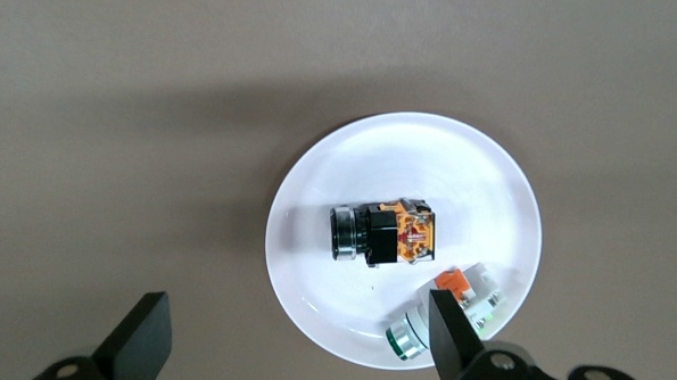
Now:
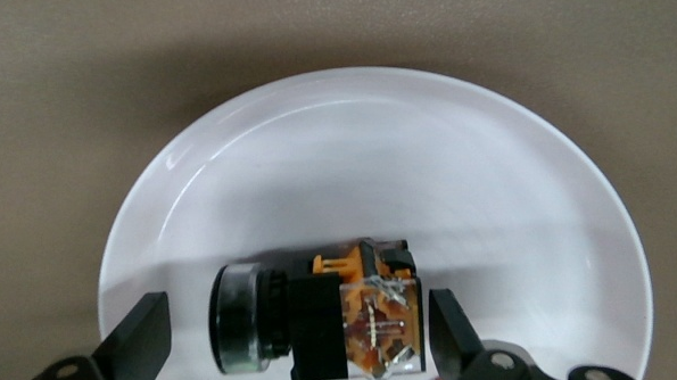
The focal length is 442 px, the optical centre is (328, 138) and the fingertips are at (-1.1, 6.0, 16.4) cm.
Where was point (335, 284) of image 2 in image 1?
[394, 215]
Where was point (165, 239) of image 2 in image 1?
[301, 193]
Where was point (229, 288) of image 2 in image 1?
[342, 217]
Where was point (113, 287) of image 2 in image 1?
[275, 216]
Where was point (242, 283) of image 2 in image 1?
[347, 215]
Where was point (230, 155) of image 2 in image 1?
[337, 152]
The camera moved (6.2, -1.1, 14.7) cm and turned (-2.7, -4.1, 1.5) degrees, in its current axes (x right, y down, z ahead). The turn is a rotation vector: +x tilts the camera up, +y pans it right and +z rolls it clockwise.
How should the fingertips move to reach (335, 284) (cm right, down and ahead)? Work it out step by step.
Match in image 1: (394, 215)
Lens distortion: small
Without the rotation = (394, 215) rotated by (2.7, 4.1, -1.5) degrees = (428, 192)
Shift in x = 428 - 335 = 93 px
Pixels from centre = 428 - 328 = 100 px
Depth = (focal length * move right - pixels from centre * move ahead) / shift = (442 * 6.2 - 100 * 14.7) / 93 = (2740.4 - 1470) / 93 = 1270.4 / 93 = 13.7 cm
Right of the camera = (x - centre x) * depth / focal length = (335 - 328) * 13.7 / 442 = 0.2 cm
Down from the camera = (y - centre y) * depth / focal length = (284 - 138) * 13.7 / 442 = 4.5 cm
Offset = (right, down, depth) - fingertips = (0.2, 4.5, 13.7) - (-1.1, 6.0, 16.4) = (1.3, -1.5, -2.7) cm
Between the fingers? maybe
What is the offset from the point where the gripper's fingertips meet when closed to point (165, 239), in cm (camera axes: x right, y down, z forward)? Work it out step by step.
Match in image 1: (301, 193)
Lens distortion: small
Without the rotation = (301, 193) rotated by (2.7, 4.1, -1.5) degrees = (334, 172)
Shift in x = 334 - 165 = 169 px
Pixels from centre = 334 - 328 = 6 px
Depth = (focal length * move right - pixels from centre * move ahead) / shift = (442 * 6.2 - 6 * 14.7) / 169 = (2740.4 - 88.2) / 169 = 2652.2 / 169 = 15.7 cm
Right of the camera = (x - centre x) * depth / focal length = (165 - 328) * 15.7 / 442 = -5.8 cm
Down from the camera = (y - centre y) * depth / focal length = (239 - 138) * 15.7 / 442 = 3.6 cm
Offset = (right, down, depth) - fingertips = (-5.8, 3.6, 15.7) - (-1.1, 6.0, 16.4) = (-4.7, -2.4, -0.7) cm
Between the fingers? no
